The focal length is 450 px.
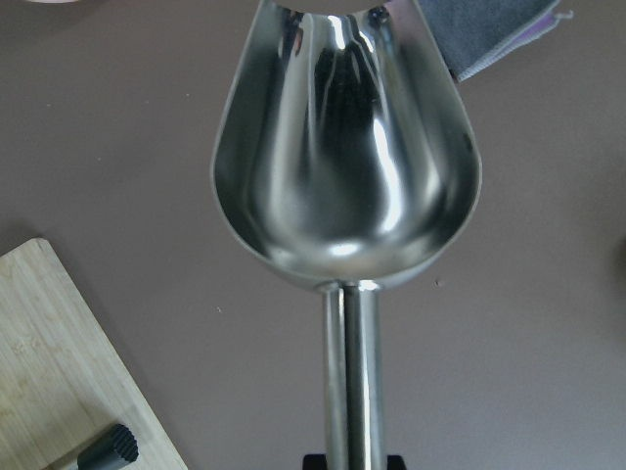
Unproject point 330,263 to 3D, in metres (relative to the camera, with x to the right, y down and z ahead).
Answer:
(0.005, 0.010, 0.144)

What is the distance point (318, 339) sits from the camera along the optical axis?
0.395 m

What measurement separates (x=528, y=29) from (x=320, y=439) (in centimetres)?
41.2

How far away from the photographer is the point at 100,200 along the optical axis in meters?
0.388

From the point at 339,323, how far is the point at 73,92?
0.381 m

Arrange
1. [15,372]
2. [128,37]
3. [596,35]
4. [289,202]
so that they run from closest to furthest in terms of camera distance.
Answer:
[289,202] < [15,372] < [128,37] < [596,35]

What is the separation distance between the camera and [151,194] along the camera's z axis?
390 mm

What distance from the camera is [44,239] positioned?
14.77 inches

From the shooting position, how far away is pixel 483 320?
1.327 feet

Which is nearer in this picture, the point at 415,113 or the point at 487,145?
the point at 415,113

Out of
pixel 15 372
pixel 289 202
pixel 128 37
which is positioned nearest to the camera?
pixel 289 202

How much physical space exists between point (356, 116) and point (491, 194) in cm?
29.7

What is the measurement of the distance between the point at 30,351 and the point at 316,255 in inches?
12.98

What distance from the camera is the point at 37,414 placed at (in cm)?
36.3

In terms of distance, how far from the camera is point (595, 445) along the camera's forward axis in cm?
40.7

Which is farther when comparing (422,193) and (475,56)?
(475,56)

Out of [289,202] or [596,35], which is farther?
[596,35]

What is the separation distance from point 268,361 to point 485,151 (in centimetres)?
27.0

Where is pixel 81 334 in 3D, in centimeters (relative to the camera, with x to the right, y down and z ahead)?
(-19.0, 8.2, 36.8)

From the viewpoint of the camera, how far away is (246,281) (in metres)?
0.393

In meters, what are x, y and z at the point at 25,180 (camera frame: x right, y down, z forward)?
(-0.246, -0.045, 0.385)

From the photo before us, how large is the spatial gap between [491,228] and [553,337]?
11.3cm

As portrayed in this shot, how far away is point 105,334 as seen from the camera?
0.380m
